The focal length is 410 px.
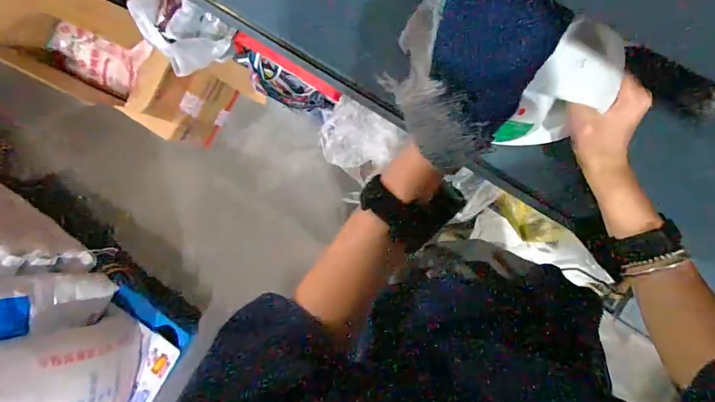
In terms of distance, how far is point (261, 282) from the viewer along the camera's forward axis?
173.6 centimetres

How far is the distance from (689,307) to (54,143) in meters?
1.701

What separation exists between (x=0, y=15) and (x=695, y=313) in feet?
5.659

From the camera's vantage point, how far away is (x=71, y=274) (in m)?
1.330

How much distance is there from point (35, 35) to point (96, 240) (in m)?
0.680

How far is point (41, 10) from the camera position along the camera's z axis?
132.4 cm

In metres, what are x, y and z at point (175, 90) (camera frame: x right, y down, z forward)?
(-0.576, -0.361, 1.345)

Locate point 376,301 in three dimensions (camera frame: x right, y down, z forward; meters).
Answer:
(0.016, 0.074, 0.307)

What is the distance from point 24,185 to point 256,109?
2.384ft

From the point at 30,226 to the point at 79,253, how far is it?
0.159 meters

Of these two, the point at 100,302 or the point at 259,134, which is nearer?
the point at 100,302

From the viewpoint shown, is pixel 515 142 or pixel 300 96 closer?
pixel 515 142

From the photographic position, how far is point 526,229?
0.824m

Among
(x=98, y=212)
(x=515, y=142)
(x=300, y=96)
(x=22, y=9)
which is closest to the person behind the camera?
(x=515, y=142)

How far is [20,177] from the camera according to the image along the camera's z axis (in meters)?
1.310

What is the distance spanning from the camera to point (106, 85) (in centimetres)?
130.1

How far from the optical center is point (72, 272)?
133.1cm

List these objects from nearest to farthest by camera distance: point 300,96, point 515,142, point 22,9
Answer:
1. point 515,142
2. point 300,96
3. point 22,9

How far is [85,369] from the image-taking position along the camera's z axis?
118.0cm

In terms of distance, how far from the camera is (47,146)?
140.2 centimetres

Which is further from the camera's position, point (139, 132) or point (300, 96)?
point (139, 132)

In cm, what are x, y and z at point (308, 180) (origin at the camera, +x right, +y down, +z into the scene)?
(-20.2, -9.5, 177.5)

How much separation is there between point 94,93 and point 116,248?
54.9cm
